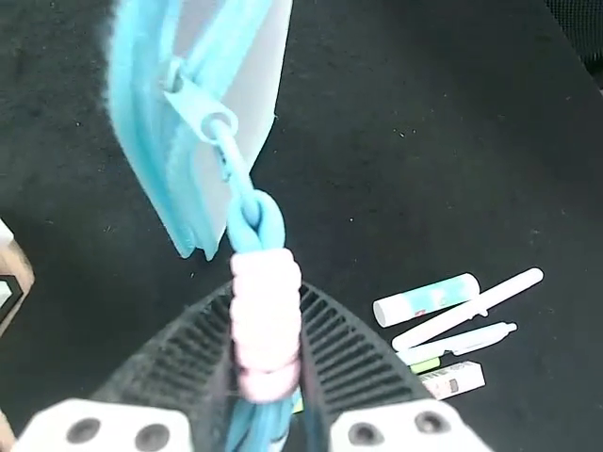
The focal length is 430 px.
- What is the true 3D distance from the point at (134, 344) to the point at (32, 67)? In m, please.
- Around 0.204 m, point to point.
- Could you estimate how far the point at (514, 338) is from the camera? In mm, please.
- The point at (514, 338) sits about 346 mm away.
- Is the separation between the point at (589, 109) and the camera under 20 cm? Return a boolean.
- false
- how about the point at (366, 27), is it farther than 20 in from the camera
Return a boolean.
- false
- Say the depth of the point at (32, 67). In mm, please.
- It's about 298 mm away.
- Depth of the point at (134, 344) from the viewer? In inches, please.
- Maybe 11.2 in.
